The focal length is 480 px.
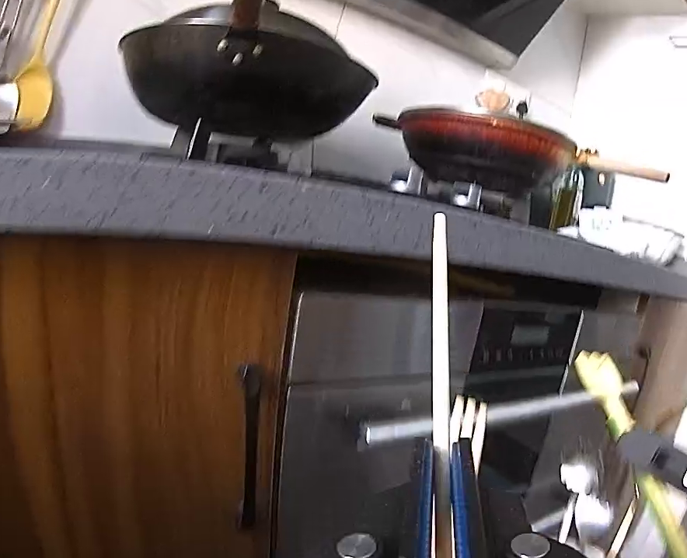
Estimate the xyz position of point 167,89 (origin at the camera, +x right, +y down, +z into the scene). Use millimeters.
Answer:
(-210, -219, 498)

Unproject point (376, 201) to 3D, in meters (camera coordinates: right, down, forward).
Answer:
(0.023, -0.056, 0.342)

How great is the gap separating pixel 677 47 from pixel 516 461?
117.7cm

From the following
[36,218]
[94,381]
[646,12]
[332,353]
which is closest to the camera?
[36,218]

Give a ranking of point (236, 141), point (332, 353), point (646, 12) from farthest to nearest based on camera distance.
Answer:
point (646, 12), point (236, 141), point (332, 353)

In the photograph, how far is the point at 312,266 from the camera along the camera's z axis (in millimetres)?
408

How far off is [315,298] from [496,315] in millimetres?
211

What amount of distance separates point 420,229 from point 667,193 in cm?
99.1

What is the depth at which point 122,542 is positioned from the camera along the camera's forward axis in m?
0.32

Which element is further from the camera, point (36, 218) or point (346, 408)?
point (346, 408)

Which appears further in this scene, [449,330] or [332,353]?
[449,330]

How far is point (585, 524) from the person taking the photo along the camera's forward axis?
222 millimetres

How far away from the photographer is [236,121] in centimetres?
53.3

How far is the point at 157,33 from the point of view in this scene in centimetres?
45.4

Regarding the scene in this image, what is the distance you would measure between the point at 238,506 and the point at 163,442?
9.3 cm

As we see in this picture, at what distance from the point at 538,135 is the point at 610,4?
845mm

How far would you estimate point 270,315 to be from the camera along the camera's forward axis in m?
0.35

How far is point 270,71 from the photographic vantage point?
48.0 centimetres

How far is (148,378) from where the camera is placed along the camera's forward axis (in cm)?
31.4

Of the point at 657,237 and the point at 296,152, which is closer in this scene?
the point at 296,152

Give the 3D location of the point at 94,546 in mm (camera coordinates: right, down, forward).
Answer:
(-215, 202, 307)

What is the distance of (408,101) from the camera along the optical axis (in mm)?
1007

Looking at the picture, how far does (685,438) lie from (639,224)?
54.9 centimetres
